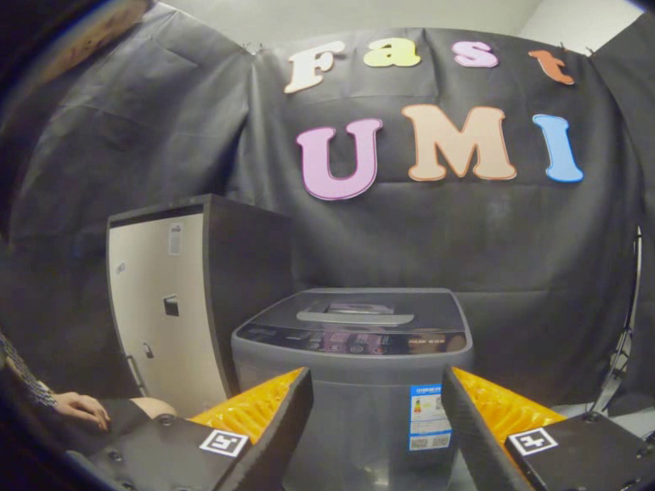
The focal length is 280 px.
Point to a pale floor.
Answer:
[463, 489]

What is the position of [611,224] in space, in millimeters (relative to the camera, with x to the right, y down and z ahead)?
(868, -100, 526)

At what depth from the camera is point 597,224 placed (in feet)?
1.760

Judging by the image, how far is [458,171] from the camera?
0.682 metres

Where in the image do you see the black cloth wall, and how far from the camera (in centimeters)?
(548, 243), 59.9 centimeters

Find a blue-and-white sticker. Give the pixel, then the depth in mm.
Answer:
[429, 417], 293 mm

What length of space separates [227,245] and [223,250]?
0.014 metres

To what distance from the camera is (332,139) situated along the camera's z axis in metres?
0.816

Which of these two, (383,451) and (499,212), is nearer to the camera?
(383,451)

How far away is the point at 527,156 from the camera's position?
0.624 meters

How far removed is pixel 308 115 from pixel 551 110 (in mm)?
828

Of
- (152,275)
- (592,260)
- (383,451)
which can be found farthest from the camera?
(592,260)

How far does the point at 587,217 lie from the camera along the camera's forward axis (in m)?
0.551

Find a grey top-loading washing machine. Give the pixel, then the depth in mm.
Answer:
(361, 421), 312 mm

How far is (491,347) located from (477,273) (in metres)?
0.256

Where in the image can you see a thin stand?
(624, 336)

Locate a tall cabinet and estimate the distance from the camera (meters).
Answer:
(166,311), 0.398 meters

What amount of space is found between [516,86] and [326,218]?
838mm

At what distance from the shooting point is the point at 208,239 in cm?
39.2

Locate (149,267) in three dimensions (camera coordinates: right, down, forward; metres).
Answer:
(-0.308, 0.035, 0.405)

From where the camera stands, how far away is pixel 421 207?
28.35 inches

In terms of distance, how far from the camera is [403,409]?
0.299 meters

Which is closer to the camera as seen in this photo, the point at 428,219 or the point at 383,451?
the point at 383,451
